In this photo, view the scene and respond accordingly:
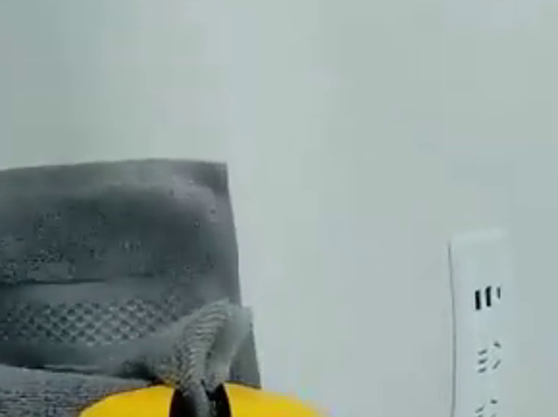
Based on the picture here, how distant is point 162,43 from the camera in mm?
203

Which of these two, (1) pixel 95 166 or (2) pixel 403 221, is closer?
(1) pixel 95 166

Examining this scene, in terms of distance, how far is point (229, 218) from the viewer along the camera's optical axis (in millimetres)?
200

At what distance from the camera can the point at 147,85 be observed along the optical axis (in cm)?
19.8

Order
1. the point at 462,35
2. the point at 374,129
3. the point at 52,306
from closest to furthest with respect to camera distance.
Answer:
the point at 52,306, the point at 374,129, the point at 462,35

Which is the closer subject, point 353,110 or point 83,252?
point 83,252

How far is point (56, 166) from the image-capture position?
0.180 meters

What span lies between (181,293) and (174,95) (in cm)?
10.1

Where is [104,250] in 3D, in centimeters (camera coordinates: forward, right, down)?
(17.9, -8.1, 2.0)

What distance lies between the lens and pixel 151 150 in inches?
7.66

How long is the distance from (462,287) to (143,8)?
25.2cm

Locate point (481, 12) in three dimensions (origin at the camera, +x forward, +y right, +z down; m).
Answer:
(0.273, 0.174, -0.153)

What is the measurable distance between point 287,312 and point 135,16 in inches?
7.16

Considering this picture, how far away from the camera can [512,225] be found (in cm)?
25.1

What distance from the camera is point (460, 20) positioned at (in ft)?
0.866

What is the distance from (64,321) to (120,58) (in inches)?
5.54

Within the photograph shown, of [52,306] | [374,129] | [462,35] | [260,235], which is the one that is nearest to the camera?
[52,306]

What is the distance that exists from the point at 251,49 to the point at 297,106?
0.042 metres

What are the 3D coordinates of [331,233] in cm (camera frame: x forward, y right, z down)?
(21.5, 2.8, 1.3)

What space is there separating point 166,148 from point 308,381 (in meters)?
0.142

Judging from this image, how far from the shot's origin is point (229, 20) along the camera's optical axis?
215 mm

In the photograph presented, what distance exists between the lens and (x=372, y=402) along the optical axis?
0.692 ft

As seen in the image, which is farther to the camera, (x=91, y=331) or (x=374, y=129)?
(x=374, y=129)
